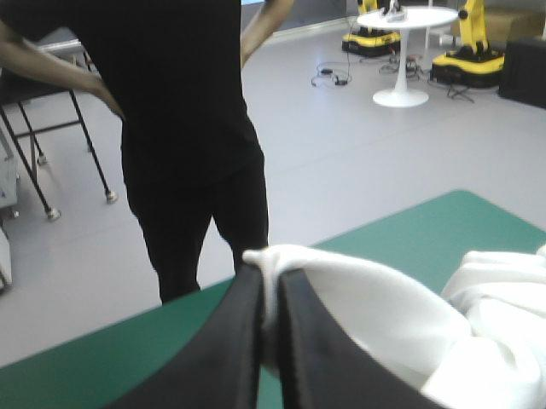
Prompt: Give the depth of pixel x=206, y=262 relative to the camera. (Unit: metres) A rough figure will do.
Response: 2.07 metres

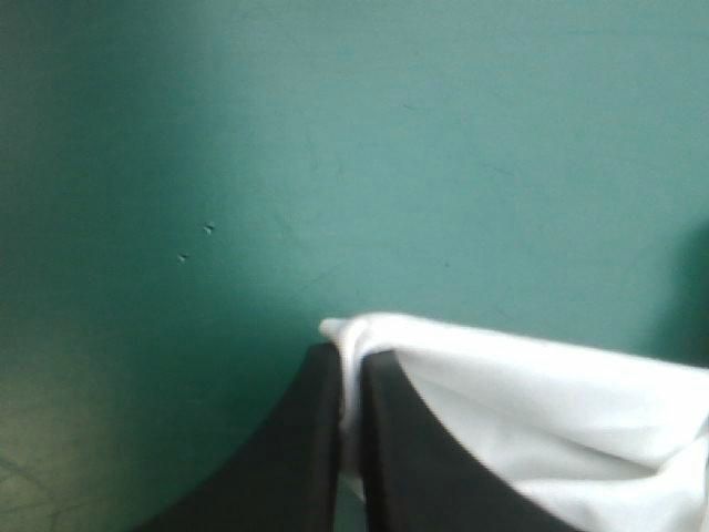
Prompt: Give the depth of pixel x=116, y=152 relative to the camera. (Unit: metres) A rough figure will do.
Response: 0.20 metres

